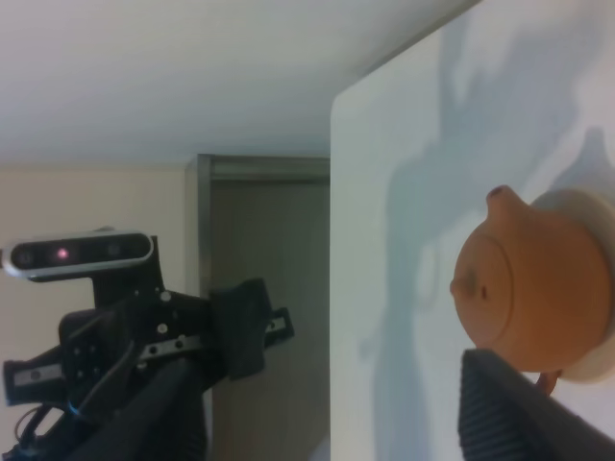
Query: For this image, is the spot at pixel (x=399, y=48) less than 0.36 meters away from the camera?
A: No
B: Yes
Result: A
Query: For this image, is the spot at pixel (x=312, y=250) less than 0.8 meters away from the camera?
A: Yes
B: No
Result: B
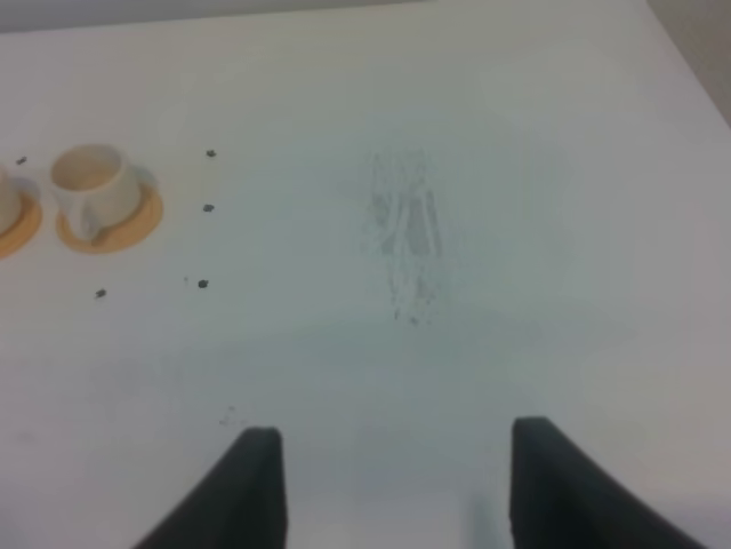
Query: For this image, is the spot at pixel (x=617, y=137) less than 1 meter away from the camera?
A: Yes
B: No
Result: A
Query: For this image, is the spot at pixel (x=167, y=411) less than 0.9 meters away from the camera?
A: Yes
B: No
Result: A
